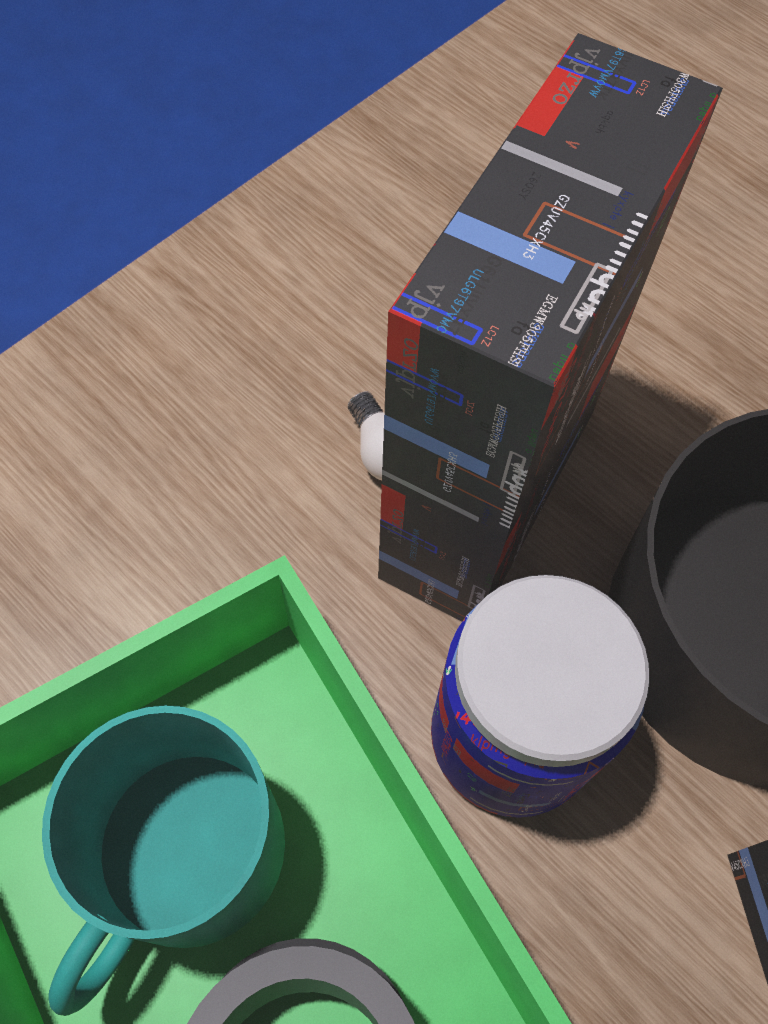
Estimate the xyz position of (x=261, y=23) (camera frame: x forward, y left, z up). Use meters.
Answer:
(1.648, 0.205, 0.819)

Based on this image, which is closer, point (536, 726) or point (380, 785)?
point (536, 726)

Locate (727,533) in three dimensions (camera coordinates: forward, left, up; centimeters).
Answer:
(55.5, -19.4, -1.2)

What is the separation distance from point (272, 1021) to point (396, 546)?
0.225 metres

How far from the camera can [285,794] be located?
488 mm

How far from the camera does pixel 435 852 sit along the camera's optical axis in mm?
440

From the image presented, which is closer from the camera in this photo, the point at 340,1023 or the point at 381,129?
the point at 340,1023

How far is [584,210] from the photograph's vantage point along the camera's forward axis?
34.9cm

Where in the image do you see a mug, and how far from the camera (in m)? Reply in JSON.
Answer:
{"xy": [157, 841], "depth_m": 0.474}

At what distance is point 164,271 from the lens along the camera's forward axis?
2.076 ft

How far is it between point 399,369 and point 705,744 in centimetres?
25.2

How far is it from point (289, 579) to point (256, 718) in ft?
0.291

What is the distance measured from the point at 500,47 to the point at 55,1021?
68.4 cm

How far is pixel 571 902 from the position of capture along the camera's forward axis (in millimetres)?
472

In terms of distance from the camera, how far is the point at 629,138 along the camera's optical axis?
1.196 ft

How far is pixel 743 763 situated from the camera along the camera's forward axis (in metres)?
0.469

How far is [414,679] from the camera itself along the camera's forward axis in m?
0.518

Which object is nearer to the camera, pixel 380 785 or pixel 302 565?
pixel 380 785
